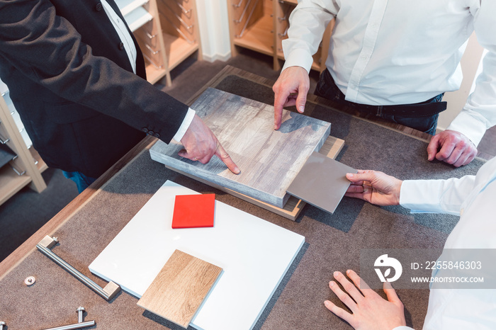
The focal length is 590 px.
(1) The red square tile sample @ [193, 211] width?
Solution: 0.10 m.
